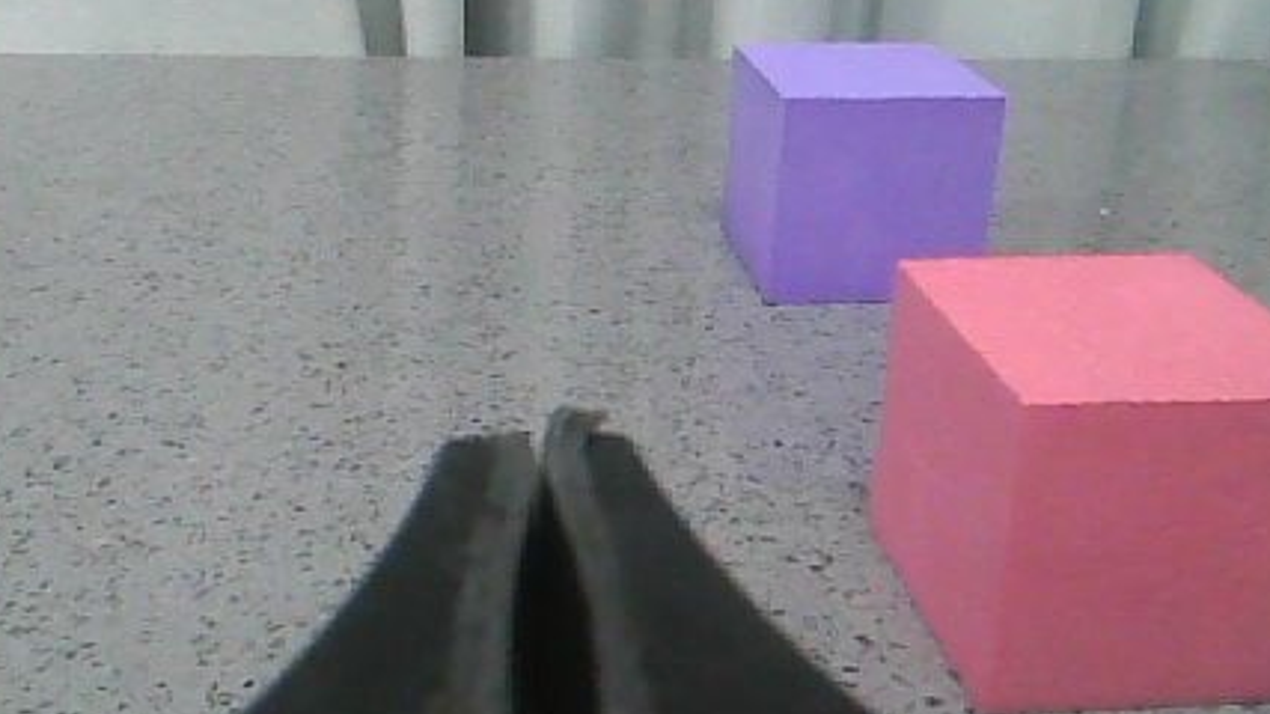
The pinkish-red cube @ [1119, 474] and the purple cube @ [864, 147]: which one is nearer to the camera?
The pinkish-red cube.
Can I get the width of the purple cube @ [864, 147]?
7.6 cm.
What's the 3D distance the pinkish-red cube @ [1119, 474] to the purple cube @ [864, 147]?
16.7 cm.
